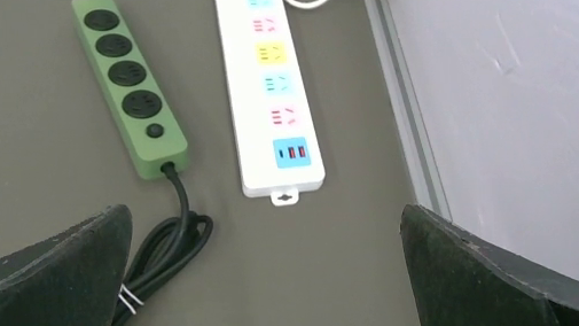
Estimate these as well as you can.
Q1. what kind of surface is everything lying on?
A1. a plain grey-brown flat surface

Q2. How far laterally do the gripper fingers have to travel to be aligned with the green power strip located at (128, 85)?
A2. It comes to 5.5 inches left.

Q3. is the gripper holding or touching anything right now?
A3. no, nothing

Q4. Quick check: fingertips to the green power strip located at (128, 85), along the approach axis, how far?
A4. Still 9.8 inches.

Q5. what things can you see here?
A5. two power strips, one green and one white, with cords

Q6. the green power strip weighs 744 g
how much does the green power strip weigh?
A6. 744 g

